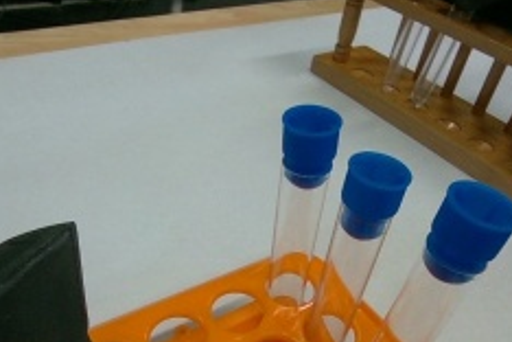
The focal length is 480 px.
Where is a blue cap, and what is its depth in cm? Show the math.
Pixel: (478, 218)
Opposite edges: (447, 281), (493, 189)
Span in the image = √((493 - 447)² + (281 - 189)²) = 103 px
Real span ≈ 2.3 cm
Distance = focal length × real span / span in the image = 480 × 2.3 / 103 = 10.7 cm
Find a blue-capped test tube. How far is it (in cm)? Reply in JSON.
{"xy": [379, 176], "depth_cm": 11.9}
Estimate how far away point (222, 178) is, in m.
0.294
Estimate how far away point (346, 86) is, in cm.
39.6
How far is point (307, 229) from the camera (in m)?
0.149
